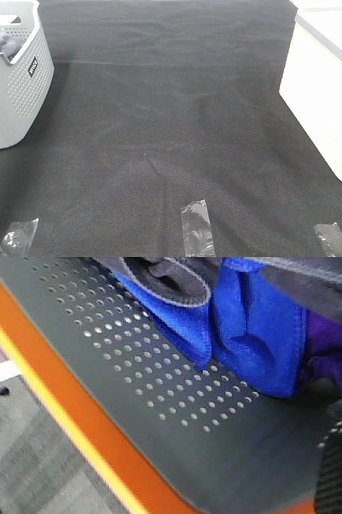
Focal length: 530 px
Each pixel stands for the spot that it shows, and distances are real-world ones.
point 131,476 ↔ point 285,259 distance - 0.154 meters
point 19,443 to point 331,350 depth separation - 1.666 meters
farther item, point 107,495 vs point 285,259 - point 107,495
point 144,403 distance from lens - 0.339 meters
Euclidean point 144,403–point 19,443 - 1.817 meters
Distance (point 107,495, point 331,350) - 1.511 meters
